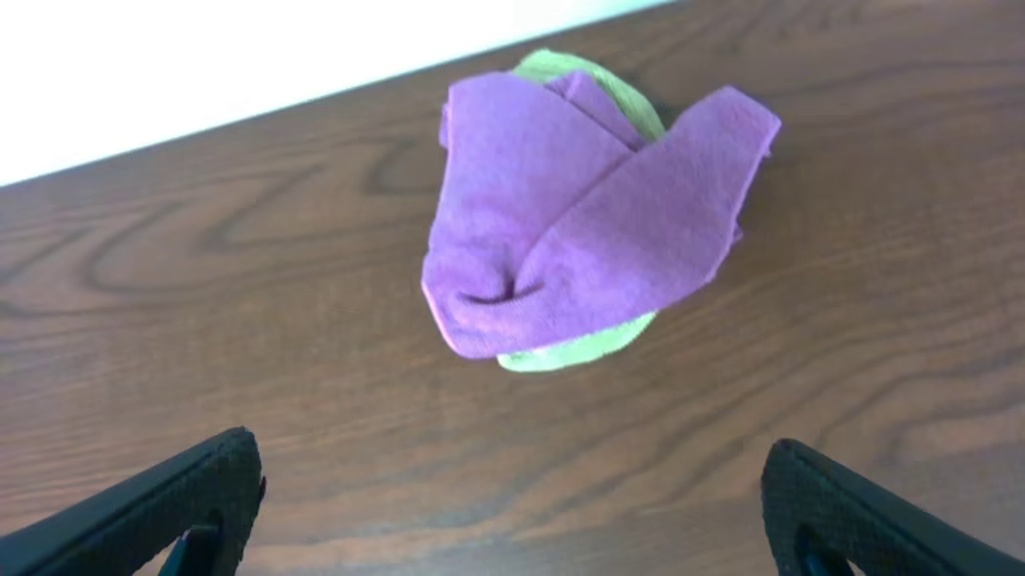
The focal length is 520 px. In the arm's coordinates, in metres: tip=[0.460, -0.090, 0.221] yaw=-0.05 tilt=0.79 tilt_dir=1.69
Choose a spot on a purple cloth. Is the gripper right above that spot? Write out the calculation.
Purple cloth: pixel (585, 226)
Where the gripper would land: (572, 473)
Gap right in the image ≈ 0.016 m
Gap up in the image ≈ 0.128 m
Image right, in the arm's axes = (cos(yaw), sin(yaw)) = (cos(-0.05), sin(-0.05)) = (0.999, -0.050)
Image up, in the arm's axes = (-sin(yaw), cos(yaw)) = (0.050, 0.999)
Move = gap right * image right + gap up * image up = 0.016 * (0.999, -0.050) + 0.128 * (0.050, 0.999) = (0.022, 0.127) m
New position = tip + move = (0.460, -0.090) + (0.022, 0.127) = (0.482, 0.037) m
Distance to move = sqrt(0.022^2 + 0.127^2) = 0.129 m
Lined up (within 0.02 m)? 0.129 >= 0.02, so no
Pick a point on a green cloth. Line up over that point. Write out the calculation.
Green cloth: pixel (546, 64)
Where the gripper would land: (572, 473)
Gap right in the image ≈ -0.006 m
Gap up in the image ≈ 0.280 m
Image right, in the arm's axes = (cos(yaw), sin(yaw)) = (cos(-0.05), sin(-0.05)) = (0.999, -0.050)
Image up, in the arm's axes = (-sin(yaw), cos(yaw)) = (0.050, 0.999)
Move = gap right * image right + gap up * image up = -0.006 * (0.999, -0.050) + 0.280 * (0.050, 0.999) = (0.008, 0.280) m
New position = tip + move = (0.460, -0.090) + (0.008, 0.280) = (0.468, 0.190) m
Distance to move = sqrt(0.008^2 + 0.280^2) = 0.280 m
Already lined up (within 0.02 m)? 0.280 >= 0.02, so no
